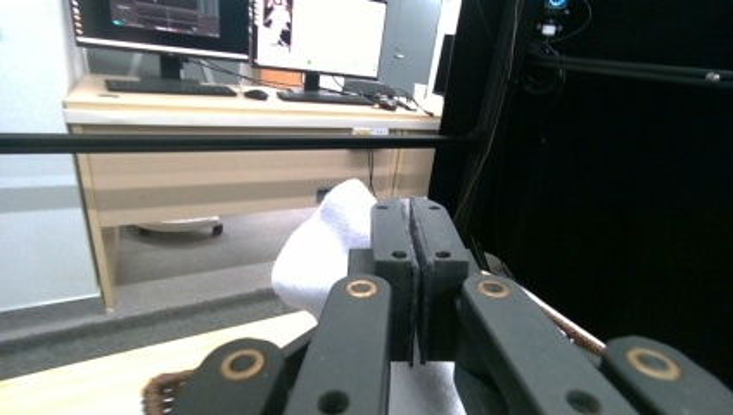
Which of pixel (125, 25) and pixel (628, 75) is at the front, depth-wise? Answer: pixel (628, 75)
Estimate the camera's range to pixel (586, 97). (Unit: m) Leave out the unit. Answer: 1.28
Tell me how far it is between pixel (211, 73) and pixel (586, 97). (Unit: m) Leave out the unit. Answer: 1.64
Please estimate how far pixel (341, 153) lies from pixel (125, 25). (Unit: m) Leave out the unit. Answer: 0.93
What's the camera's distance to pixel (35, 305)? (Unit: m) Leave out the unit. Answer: 1.23
